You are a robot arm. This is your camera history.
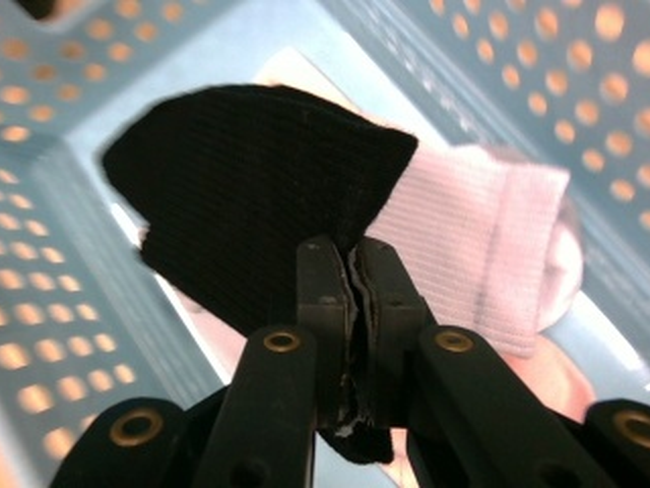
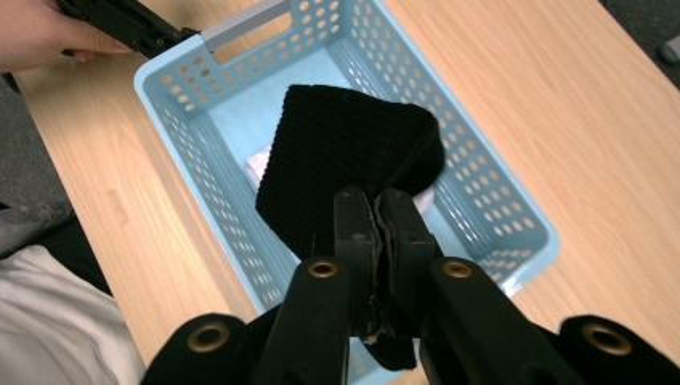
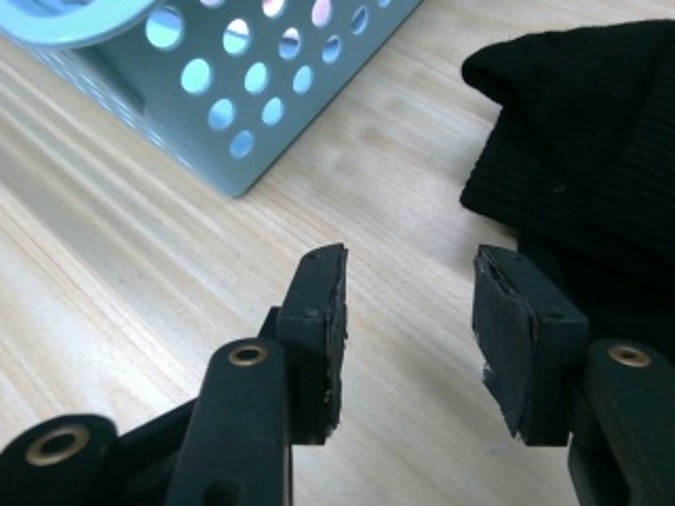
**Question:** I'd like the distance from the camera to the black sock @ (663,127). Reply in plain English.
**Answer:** Relative to the camera, the black sock @ (663,127) sits at a depth of 10.8 centimeters.

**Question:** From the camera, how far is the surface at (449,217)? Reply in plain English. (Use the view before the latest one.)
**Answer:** Along the camera's viewing axis, the surface at (449,217) is 33.3 centimeters out.

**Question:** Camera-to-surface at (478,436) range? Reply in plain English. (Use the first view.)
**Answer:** From where the picture was taken, the surface at (478,436) is about 5.3 centimeters away.

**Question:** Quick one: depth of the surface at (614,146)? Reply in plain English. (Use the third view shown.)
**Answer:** From where the picture was taken, the surface at (614,146) is about 11.4 centimeters away.

